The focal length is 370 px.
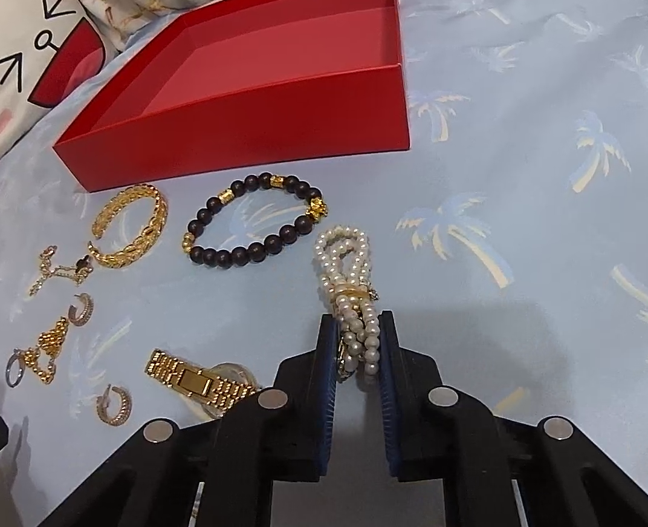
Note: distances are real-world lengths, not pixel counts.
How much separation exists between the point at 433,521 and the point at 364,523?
21 mm

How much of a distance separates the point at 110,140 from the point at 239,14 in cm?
23.8

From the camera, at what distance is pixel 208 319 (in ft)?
0.50

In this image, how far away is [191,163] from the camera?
21.0 cm

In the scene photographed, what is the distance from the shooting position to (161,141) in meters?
0.20

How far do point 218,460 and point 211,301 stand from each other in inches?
4.18

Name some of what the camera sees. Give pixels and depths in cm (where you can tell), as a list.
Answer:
- dark bead bracelet (254, 224)
- gold bangle (129, 227)
- white pearl bracelet (347, 279)
- gold watch (199, 382): 13.0 cm
- empty red box (259, 118): 17.8 cm

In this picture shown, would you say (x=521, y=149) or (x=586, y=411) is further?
(x=521, y=149)

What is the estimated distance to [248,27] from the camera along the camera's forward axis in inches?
13.61

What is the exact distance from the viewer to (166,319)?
0.521 feet

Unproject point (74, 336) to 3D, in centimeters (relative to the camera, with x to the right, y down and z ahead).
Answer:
(-13.5, 4.1, 16.6)

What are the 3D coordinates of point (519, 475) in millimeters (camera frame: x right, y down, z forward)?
(38, 44, 60)

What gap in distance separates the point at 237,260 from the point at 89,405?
0.10 metres

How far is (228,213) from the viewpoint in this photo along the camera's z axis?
0.19 m

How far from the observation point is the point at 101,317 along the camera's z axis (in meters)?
0.17

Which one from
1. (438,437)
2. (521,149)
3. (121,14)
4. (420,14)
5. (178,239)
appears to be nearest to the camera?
(438,437)

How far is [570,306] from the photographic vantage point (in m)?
0.12

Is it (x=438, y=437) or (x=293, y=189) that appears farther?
(x=293, y=189)
